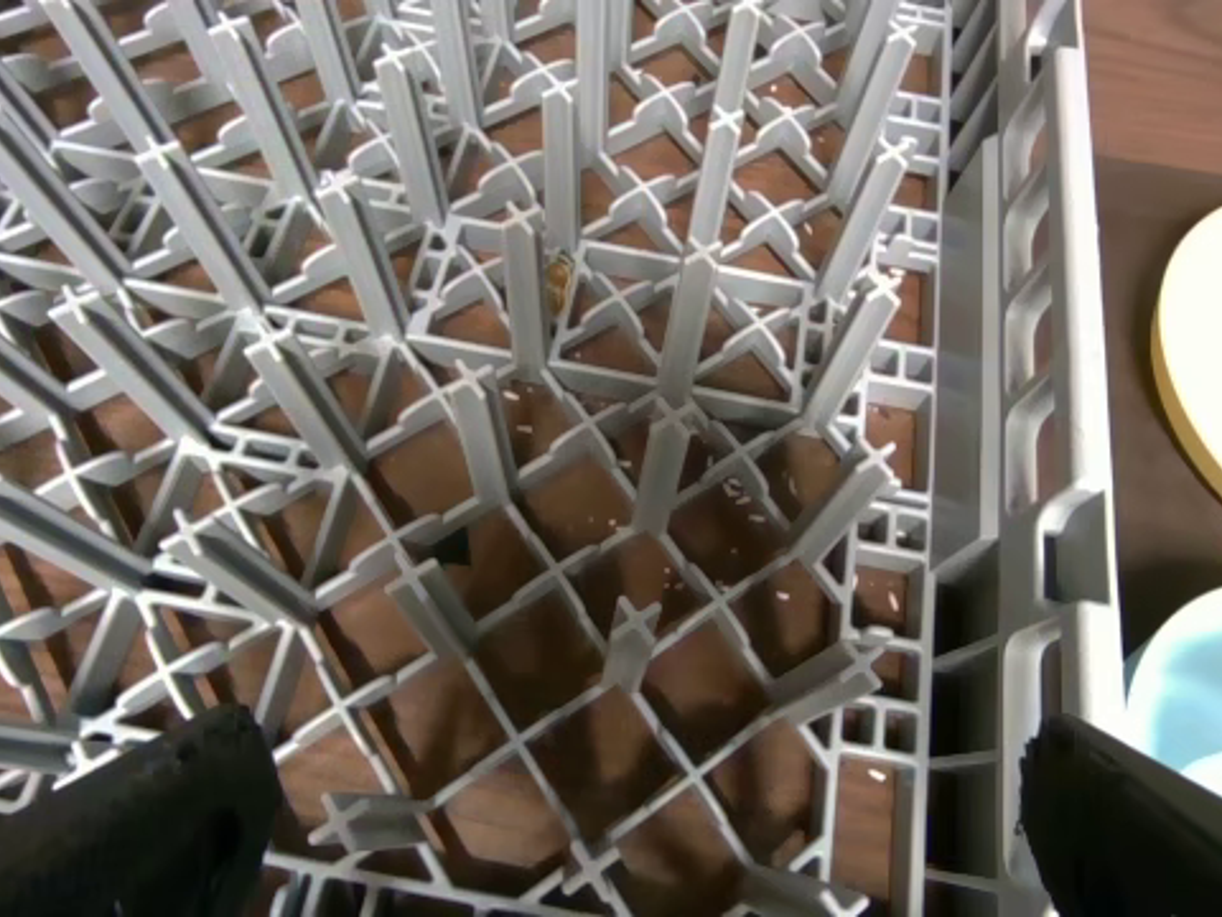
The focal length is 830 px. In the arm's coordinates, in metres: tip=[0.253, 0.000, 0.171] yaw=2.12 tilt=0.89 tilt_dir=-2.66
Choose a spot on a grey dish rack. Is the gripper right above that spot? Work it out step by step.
Grey dish rack: at (1006, 599)
Spot straight below the gripper: (594, 808)
Gap right in the image ≈ 0.111 m
Gap up in the image ≈ 0.053 m
Image right, in the arm's axes = (cos(yaw), sin(yaw)) = (cos(2.12), sin(2.12)) = (-0.522, 0.853)
Image up, in the arm's axes = (-sin(yaw), cos(yaw)) = (-0.853, -0.522)
Move = gap right × image right + gap up × image up = 0.111 × (-0.522, 0.853) + 0.053 × (-0.853, -0.522) = (-0.103, 0.067) m
Goal = tip + move = (0.253, 0.000) + (-0.103, 0.067) = (0.150, 0.067) m
Length of the move = √((-0.103)² + 0.067²) = 0.123 m
Lined up (within 0.02 m)? 0.123 ≥ 0.02, so no
